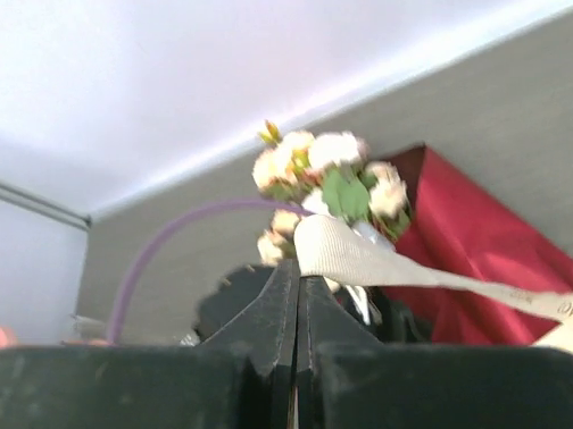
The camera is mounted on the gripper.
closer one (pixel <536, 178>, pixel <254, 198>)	pixel <536, 178>
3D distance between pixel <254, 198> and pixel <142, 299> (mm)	274
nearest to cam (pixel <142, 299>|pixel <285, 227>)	pixel <285, 227>
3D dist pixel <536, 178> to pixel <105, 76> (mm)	590
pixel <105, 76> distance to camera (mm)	661
